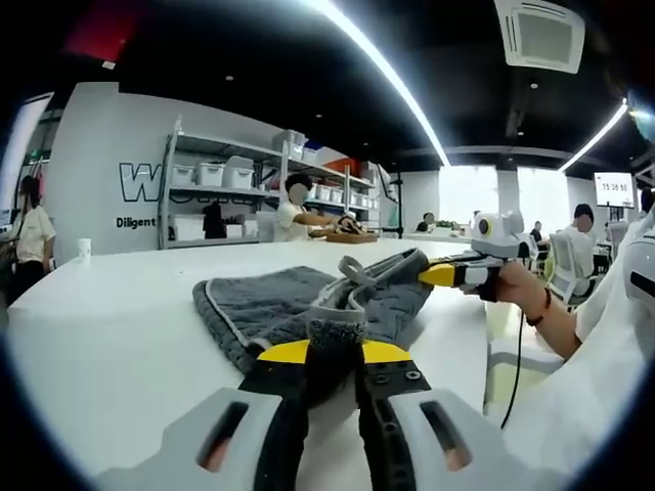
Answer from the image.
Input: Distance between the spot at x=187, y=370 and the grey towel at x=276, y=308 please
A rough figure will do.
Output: 13 cm
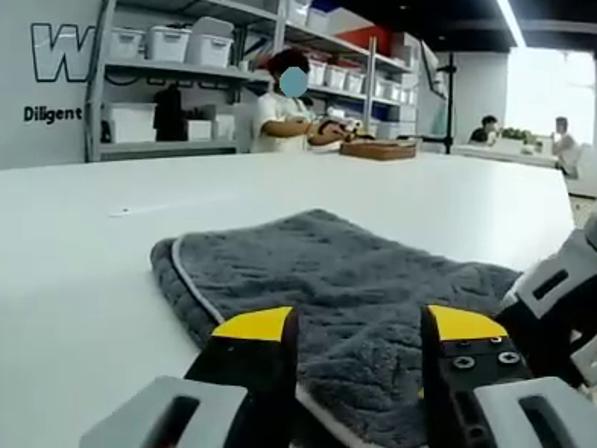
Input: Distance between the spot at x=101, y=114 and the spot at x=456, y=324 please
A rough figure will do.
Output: 264 cm
